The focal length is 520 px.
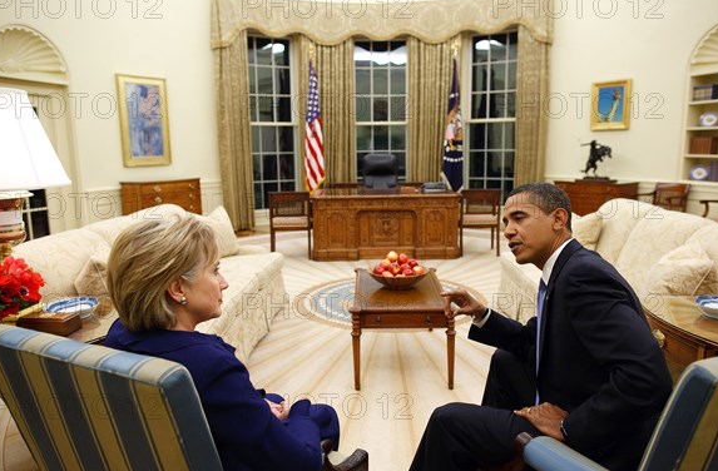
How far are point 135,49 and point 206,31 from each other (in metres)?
1.23

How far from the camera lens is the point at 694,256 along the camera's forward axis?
3083 mm

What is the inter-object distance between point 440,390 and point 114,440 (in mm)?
2404

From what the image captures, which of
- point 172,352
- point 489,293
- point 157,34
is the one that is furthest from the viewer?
point 157,34

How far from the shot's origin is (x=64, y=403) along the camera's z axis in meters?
1.14

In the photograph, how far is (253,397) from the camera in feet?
4.00

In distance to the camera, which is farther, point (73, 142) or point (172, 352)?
point (73, 142)

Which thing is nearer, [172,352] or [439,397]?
[172,352]

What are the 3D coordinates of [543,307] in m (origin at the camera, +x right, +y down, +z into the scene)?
(0.62, 0.24, 1.74)

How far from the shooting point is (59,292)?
2.97 metres

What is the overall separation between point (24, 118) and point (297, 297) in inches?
131

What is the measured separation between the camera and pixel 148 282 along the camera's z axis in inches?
49.5

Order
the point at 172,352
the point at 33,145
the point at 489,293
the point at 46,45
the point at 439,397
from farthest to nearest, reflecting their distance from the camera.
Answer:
the point at 46,45 → the point at 489,293 → the point at 439,397 → the point at 33,145 → the point at 172,352

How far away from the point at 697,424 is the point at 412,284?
2.67 meters

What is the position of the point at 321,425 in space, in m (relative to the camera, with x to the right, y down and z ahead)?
(-0.12, 0.60, 1.64)

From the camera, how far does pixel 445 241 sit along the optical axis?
6.82 metres

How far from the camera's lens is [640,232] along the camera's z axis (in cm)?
407

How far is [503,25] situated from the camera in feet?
27.6

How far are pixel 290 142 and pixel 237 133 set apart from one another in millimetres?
1074

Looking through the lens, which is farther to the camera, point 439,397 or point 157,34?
point 157,34

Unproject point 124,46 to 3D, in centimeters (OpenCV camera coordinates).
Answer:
(-334, -269, 744)

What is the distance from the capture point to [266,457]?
1231 millimetres

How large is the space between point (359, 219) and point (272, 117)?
11.4 feet
